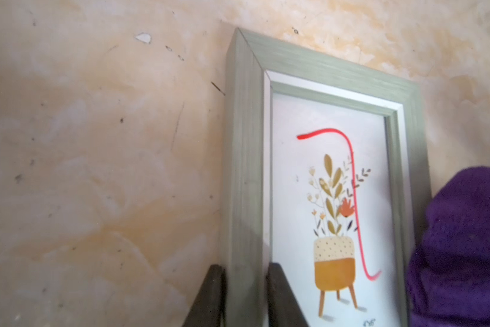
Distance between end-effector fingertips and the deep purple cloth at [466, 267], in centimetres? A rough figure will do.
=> 11 centimetres
